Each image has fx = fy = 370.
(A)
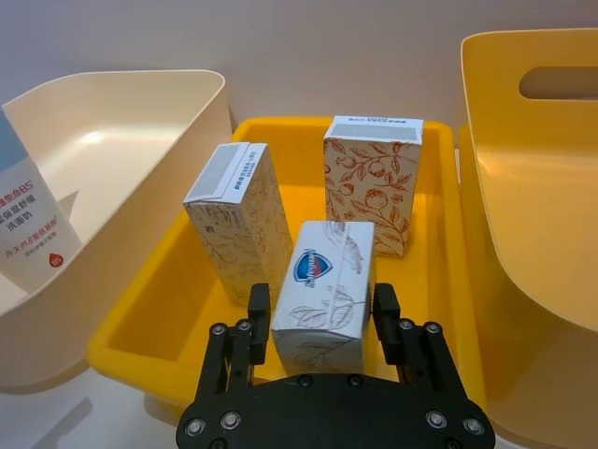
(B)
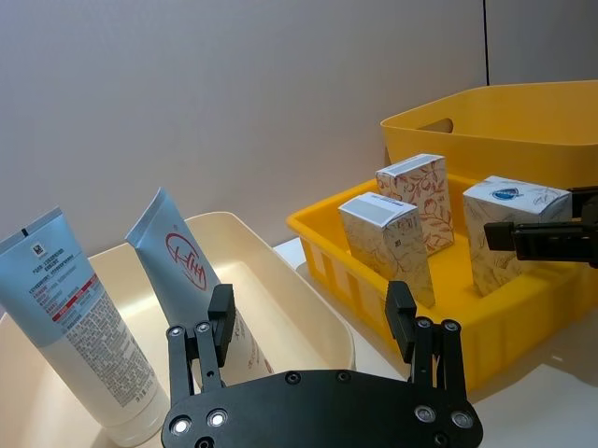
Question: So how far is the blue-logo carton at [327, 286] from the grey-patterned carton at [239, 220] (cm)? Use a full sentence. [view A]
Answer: As the crow flies, the blue-logo carton at [327, 286] to the grey-patterned carton at [239, 220] is 7.3 centimetres.

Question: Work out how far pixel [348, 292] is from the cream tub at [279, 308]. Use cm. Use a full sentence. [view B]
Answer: Pixel [348, 292] and the cream tub at [279, 308] are 7.6 centimetres apart.

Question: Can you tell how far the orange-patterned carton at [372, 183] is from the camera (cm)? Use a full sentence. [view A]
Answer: The photo places the orange-patterned carton at [372, 183] at a depth of 24.7 centimetres.

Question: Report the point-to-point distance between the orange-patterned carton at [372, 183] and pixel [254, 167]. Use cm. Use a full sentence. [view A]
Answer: Measured in 3D, the distance from the orange-patterned carton at [372, 183] to pixel [254, 167] is 8.1 centimetres.

